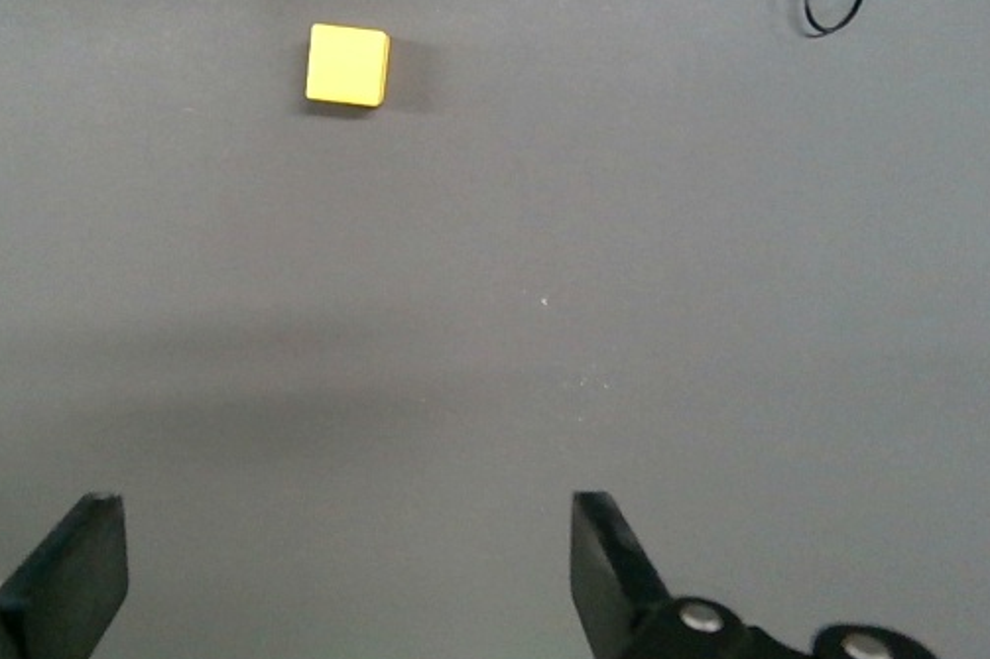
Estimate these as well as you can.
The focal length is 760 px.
**Question:** What does the block at (x=345, y=56) measure across (cm)? Number only.
**Answer:** 5.2

